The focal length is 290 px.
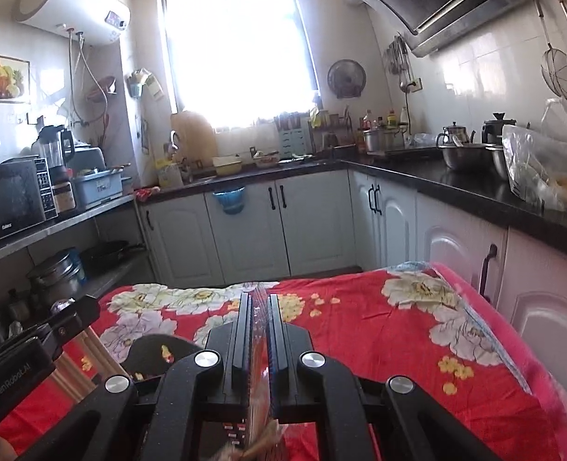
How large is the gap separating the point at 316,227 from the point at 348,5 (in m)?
1.812

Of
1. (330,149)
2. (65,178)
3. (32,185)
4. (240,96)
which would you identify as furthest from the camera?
(240,96)

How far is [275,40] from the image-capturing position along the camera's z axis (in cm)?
191.6

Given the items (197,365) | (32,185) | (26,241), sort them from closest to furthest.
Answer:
(197,365) → (26,241) → (32,185)

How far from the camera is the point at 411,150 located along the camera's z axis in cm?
104.0

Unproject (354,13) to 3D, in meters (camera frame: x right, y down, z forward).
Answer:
(0.604, -1.711, 1.740)

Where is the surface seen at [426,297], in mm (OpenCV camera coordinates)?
(250, 114, 443)

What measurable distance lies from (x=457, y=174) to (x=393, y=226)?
40.2 cm

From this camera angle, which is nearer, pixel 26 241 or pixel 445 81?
pixel 26 241

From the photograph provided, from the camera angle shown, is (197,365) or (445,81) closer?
(197,365)

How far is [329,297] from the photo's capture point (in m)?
0.496

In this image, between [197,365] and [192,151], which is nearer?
[197,365]

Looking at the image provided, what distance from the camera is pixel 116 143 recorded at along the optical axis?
1696 millimetres

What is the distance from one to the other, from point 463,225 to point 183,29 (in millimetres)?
2473

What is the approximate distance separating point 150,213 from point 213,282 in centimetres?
57.5

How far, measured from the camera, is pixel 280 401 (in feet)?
0.215

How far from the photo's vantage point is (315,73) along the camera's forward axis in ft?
6.226

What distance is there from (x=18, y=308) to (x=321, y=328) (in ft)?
3.877

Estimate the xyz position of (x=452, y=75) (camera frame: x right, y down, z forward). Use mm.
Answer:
(858, -759, 1087)

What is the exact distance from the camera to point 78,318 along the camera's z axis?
0.441ft

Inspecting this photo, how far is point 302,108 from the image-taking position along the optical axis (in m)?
2.015

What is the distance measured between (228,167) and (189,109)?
636mm

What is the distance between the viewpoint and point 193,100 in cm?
201.4
